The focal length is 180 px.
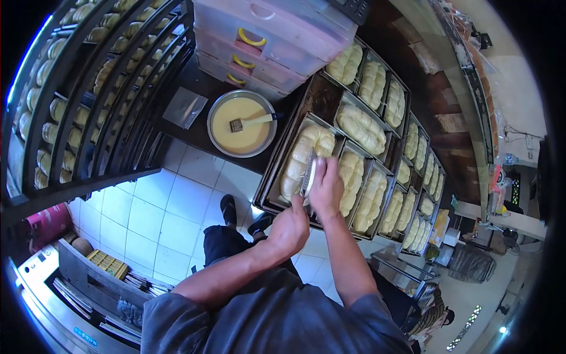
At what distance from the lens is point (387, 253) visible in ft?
7.30

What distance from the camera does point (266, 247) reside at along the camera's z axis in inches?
12.99

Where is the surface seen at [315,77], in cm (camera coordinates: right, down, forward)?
(11.6, -30.0, 45.7)

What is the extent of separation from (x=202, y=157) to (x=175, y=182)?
283 mm

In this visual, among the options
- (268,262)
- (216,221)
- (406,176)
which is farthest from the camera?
(216,221)

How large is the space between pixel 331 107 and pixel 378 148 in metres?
0.21

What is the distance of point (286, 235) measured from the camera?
13.00 inches

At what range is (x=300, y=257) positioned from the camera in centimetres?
165.6

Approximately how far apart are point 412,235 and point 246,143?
3.506 feet

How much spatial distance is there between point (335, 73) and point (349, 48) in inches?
6.03

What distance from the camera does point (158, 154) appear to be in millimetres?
1015

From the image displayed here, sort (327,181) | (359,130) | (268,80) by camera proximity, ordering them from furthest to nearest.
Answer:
(359,130), (268,80), (327,181)

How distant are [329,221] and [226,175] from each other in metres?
1.08

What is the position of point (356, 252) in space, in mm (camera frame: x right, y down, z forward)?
(176, 154, 341)

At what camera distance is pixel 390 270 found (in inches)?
72.47

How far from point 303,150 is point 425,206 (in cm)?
103.7

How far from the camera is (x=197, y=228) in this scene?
1306 mm

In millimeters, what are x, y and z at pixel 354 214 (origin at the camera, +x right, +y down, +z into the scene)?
(245, 103, 521)

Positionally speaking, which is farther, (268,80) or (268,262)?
(268,80)

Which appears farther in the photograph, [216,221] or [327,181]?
[216,221]

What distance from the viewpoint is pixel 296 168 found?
43.4 centimetres

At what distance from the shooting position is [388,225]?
28.48 inches

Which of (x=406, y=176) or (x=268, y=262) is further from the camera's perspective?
(x=406, y=176)
